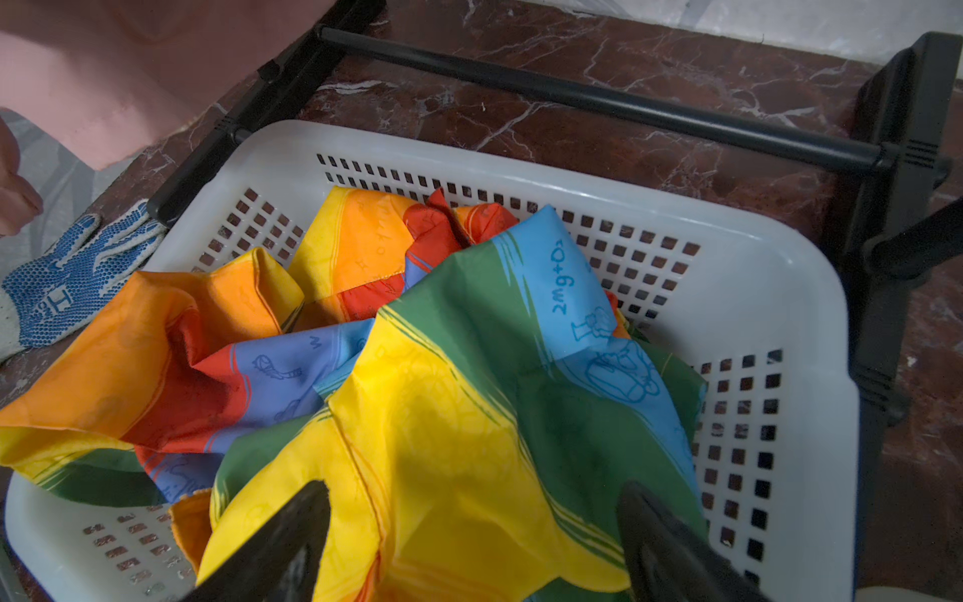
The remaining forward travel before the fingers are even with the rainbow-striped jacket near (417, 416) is 24 mm.
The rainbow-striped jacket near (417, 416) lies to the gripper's left.
